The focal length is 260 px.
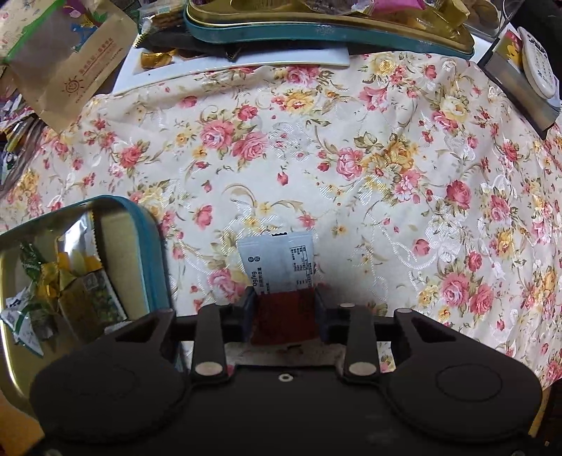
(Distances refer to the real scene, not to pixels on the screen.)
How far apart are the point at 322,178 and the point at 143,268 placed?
0.452ft

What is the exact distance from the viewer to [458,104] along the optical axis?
0.188 metres

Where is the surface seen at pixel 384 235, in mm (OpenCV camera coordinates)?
(69, 4, 178)

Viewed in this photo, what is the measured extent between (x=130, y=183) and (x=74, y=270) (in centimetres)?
9.1

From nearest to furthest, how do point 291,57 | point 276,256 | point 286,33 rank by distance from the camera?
point 276,256 < point 286,33 < point 291,57

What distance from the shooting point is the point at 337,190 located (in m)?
0.185

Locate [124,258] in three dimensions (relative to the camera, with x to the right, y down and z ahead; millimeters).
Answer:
(-130, 22, 180)

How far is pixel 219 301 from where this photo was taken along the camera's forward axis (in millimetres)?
175

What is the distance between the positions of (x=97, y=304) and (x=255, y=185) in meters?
0.162

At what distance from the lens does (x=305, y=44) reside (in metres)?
0.190

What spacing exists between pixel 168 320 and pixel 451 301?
0.630 ft

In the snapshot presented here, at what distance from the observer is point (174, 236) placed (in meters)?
0.184

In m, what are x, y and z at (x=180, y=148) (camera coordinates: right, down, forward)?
(-0.088, -0.067, 0.195)

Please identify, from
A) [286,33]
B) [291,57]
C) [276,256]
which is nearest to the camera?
[276,256]

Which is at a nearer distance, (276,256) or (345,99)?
(276,256)

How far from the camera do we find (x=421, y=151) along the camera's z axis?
187mm

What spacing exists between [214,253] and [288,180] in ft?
0.246

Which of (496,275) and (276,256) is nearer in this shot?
(276,256)

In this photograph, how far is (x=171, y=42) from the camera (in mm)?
190

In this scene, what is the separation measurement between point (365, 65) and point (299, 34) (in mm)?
63

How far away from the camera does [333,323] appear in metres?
0.097

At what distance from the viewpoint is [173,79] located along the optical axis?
19.1cm
